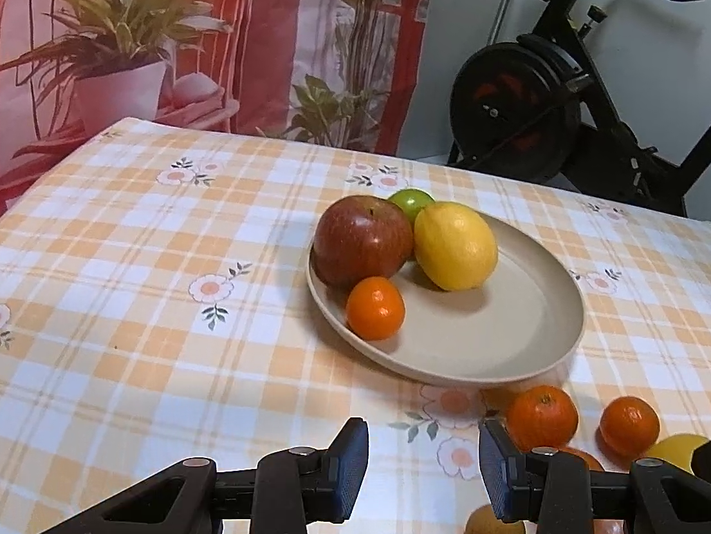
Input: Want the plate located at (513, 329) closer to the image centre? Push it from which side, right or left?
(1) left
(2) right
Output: (2)
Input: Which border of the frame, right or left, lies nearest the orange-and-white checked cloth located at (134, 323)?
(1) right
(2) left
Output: (2)
